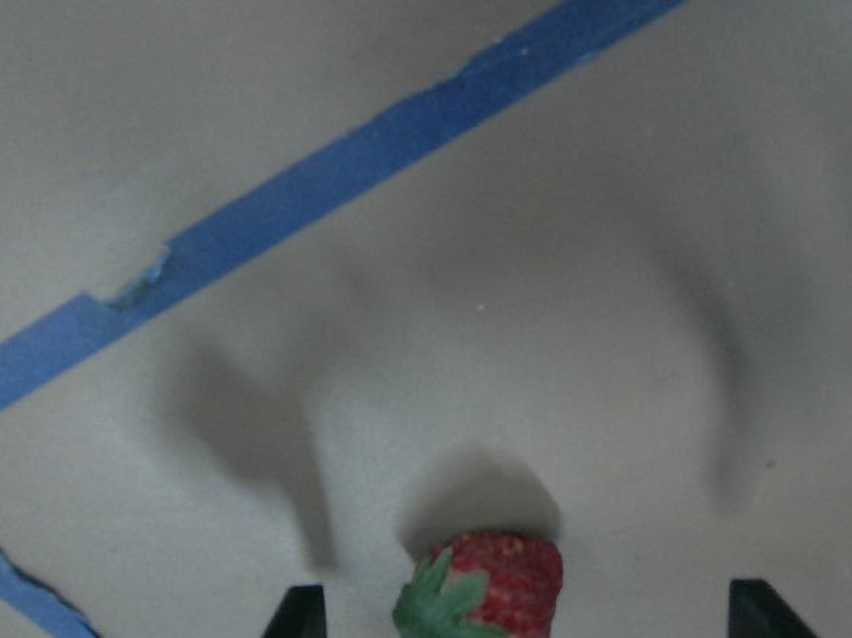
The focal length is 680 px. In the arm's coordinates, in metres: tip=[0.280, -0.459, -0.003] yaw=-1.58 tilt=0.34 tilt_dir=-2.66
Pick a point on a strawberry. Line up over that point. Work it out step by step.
Strawberry: at (474, 615)
Where the gripper would land: (523, 599)
Offset right in the picture: about -0.014 m
Offset up in the picture: about 0.019 m (as if seen from straight overhead; perspective puts the point's pixel below the landing spot)
Picture right, in the arm's axes = (cos(yaw), sin(yaw)) = (cos(-1.58), sin(-1.58)) = (-0.009, -1.000)
Picture up, in the arm's axes = (-sin(yaw), cos(yaw)) = (1.000, -0.009)
Move = offset right * picture right + offset up * picture up = -0.014 * (-0.009, -1.000) + 0.019 * (1.000, -0.009) = (0.019, 0.014) m
Target = tip + move = (0.280, -0.459) + (0.019, 0.014) = (0.299, -0.445) m
Distance to move = sqrt(0.019^2 + 0.014^2) = 0.024 m
Lined up before the move (within 0.02 m)? 0.024 >= 0.02, so no
